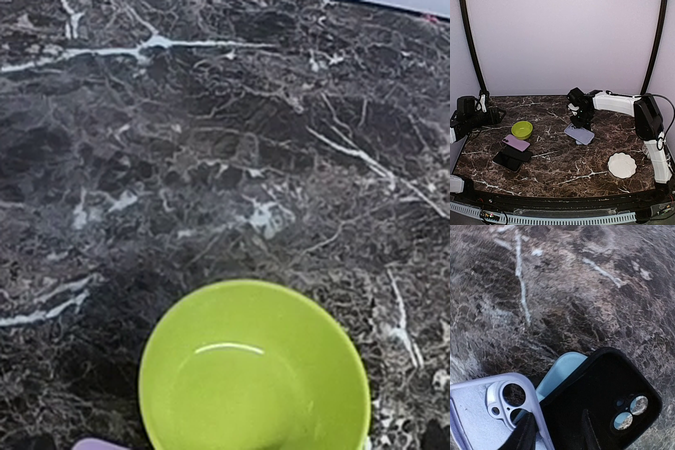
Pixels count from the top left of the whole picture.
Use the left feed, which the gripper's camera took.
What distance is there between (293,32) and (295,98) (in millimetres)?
83

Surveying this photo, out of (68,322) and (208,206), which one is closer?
(68,322)

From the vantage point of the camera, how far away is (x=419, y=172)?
1.449 feet

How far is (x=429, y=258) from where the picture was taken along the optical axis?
0.397 m

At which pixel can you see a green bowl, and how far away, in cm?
(256, 391), 29.1 cm

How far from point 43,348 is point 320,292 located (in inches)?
6.74

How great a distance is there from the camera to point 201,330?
281 mm

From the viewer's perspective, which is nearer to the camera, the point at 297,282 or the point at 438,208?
the point at 297,282

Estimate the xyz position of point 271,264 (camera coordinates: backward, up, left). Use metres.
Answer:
(-0.350, -0.025, -0.028)

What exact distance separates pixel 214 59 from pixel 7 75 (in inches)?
6.32

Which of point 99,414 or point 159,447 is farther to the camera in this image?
point 99,414

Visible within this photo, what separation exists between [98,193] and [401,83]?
31.0cm

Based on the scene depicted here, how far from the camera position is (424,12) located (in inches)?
24.20

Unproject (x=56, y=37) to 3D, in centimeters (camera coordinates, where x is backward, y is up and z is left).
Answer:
(-38.4, 13.5, 12.3)

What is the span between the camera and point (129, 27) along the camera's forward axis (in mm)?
414

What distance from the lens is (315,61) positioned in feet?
1.530

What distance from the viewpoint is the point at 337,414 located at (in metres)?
0.279

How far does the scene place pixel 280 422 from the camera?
28.8 centimetres
